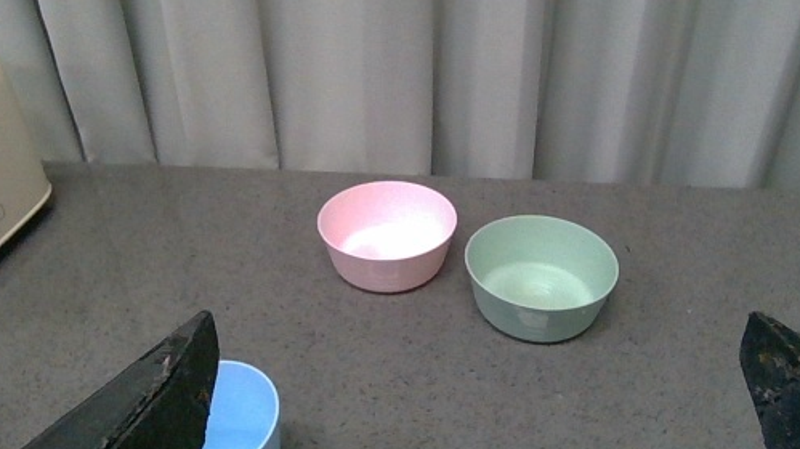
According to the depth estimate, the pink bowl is 607 mm from the camera.
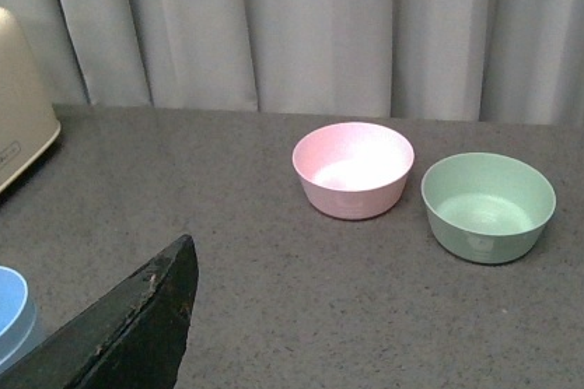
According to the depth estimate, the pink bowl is 608 mm from the camera.
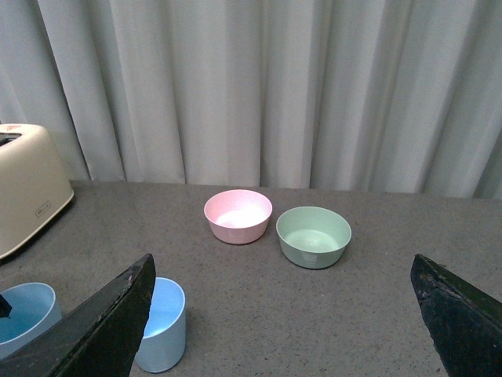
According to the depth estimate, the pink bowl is 607 mm from the camera.
